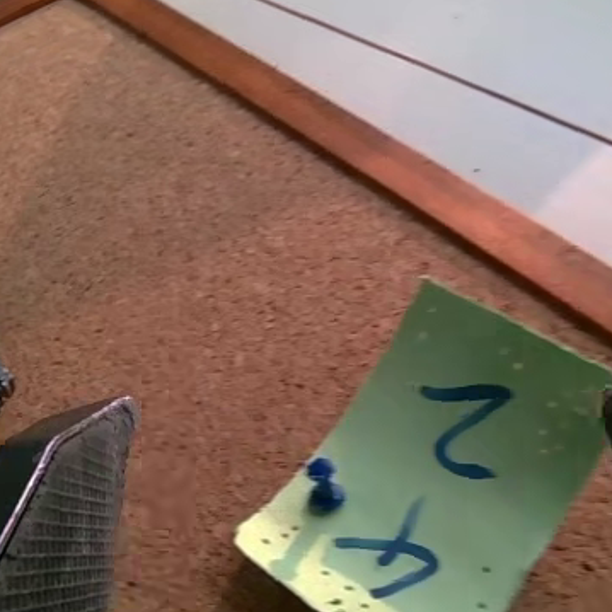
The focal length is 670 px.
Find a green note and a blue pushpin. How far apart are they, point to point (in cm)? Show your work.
Green note: at (416, 568), depth ≈ 13.2 cm
Blue pushpin: at (326, 500), depth ≈ 14.1 cm
Gap in the image plane ≈ 2.1 cm
Depth gap = 14.1 - 13.2 = 0.9 cm
Total distance = sqrt(gap in the image plane^2 + depth gap^2) = sqrt(2.1^2 + 0.9^2) = 2.3 cm
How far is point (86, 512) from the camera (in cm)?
8.1
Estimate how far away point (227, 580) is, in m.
0.137
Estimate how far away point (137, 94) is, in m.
0.237
